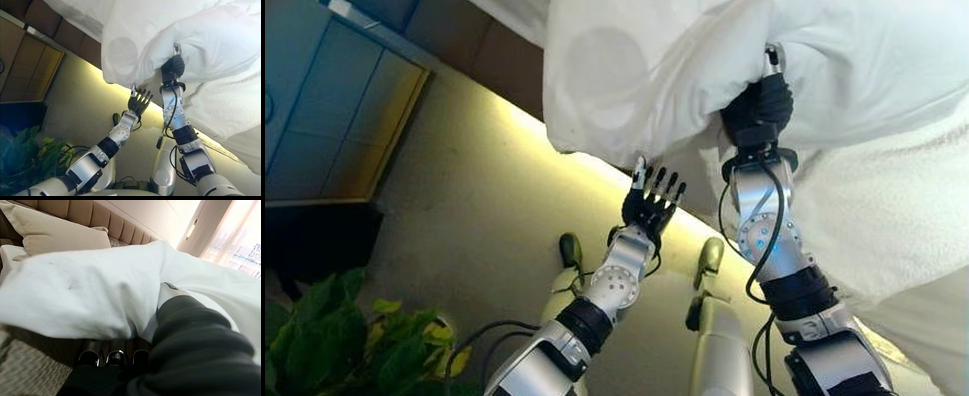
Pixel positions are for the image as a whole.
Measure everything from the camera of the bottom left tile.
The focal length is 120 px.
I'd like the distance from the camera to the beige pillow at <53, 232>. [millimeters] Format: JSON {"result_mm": 692}
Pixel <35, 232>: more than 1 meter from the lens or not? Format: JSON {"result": false}
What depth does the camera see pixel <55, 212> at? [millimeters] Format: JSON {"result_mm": 835}
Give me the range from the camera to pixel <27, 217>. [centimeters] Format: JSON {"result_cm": 67.5}
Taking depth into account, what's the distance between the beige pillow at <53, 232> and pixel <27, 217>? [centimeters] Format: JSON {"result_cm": 15.3}
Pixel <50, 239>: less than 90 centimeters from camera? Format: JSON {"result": true}
